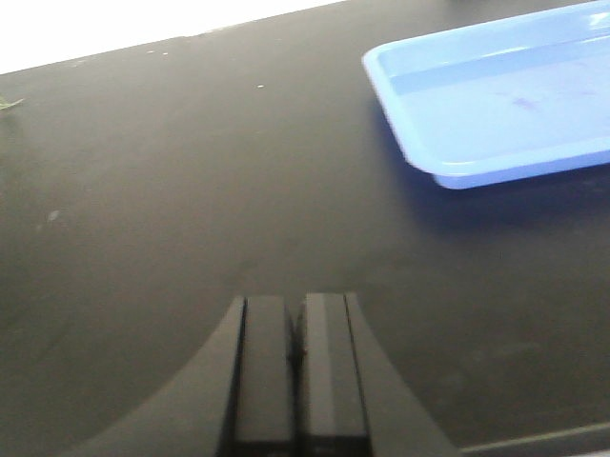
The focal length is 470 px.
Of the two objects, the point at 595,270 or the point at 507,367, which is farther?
the point at 595,270

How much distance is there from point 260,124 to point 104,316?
254mm

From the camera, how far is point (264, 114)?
1.647 ft

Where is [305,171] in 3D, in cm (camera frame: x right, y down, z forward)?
(0.9, -3.0, 39.7)

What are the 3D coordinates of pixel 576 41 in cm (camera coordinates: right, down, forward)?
(28.7, -17.0, 48.1)

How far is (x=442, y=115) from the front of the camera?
419 mm

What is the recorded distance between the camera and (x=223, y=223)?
1.191 feet

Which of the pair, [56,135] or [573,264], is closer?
[573,264]

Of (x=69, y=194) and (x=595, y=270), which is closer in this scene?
(x=595, y=270)

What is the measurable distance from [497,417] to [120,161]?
40.7 cm

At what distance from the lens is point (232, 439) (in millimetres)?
71

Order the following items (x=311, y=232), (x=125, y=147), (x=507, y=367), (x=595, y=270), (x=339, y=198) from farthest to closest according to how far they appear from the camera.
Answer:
(x=125, y=147), (x=339, y=198), (x=311, y=232), (x=595, y=270), (x=507, y=367)

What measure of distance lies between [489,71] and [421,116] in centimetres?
10.1

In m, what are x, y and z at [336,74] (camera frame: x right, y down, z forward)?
(0.049, -0.155, 0.546)

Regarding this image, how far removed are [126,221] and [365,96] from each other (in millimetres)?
264

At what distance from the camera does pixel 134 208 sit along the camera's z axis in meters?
0.407

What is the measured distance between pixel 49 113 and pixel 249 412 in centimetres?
65.5

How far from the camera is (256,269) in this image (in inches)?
12.40

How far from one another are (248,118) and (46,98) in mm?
356

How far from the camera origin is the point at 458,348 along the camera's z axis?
241mm

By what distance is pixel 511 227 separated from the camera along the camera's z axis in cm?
29.8

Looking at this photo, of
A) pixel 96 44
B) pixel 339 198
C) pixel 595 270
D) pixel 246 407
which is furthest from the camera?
pixel 96 44

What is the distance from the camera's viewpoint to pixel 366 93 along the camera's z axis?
0.489m
